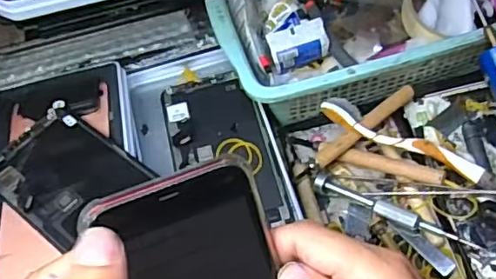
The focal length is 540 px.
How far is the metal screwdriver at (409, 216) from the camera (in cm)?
38.6
